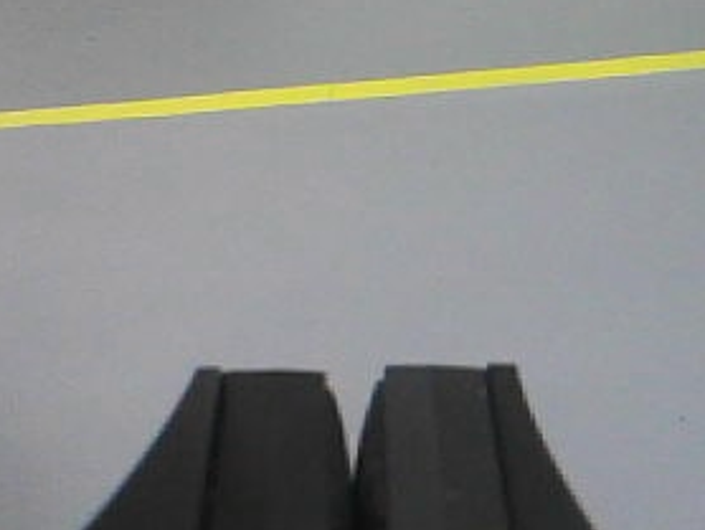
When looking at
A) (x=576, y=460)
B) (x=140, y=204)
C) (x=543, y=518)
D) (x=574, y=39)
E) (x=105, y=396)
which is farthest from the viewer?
(x=574, y=39)

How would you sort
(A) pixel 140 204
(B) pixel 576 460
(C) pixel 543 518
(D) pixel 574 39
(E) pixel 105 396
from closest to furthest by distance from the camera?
(C) pixel 543 518 → (B) pixel 576 460 → (E) pixel 105 396 → (A) pixel 140 204 → (D) pixel 574 39

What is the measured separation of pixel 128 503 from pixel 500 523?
32mm

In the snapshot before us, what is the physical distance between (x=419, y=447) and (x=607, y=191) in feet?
5.24

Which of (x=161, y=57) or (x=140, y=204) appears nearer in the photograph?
(x=140, y=204)

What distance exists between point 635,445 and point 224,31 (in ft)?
3.87

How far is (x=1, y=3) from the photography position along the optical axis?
2.40 m

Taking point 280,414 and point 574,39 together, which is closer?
point 280,414

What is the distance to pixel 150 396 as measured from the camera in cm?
146.7

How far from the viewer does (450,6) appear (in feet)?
7.09

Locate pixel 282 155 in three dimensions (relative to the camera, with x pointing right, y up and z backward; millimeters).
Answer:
(-103, 160, -1840)

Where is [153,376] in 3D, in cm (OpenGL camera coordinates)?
(-23.2, -12.9, -149.1)

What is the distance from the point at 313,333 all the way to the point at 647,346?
389 mm

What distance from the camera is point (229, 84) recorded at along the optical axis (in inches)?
80.22

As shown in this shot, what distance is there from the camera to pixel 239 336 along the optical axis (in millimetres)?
1531

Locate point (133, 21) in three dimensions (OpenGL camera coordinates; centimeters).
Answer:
(-40.3, 44.5, -227.2)

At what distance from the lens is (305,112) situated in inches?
76.19

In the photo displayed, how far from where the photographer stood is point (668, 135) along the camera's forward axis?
1759 mm

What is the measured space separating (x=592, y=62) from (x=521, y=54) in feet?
0.38

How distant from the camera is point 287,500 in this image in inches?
4.38

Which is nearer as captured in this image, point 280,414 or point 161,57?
point 280,414

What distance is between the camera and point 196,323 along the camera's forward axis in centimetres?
155.8

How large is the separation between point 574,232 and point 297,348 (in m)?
0.39
